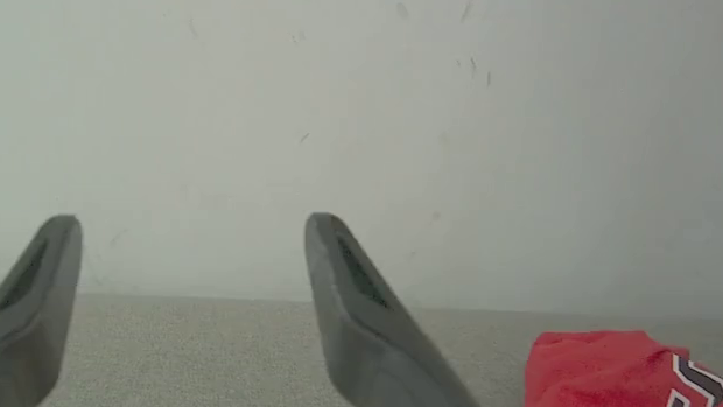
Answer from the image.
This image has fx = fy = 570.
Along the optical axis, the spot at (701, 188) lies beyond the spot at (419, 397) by 653 mm.
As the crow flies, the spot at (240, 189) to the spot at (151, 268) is 139 mm.
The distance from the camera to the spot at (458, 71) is 606 mm.
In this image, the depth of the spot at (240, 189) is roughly 607 mm.
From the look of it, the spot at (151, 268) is 622 mm from the camera.
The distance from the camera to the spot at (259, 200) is 616 mm.
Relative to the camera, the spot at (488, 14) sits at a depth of 589 mm.
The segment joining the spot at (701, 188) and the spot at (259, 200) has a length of 481 mm.
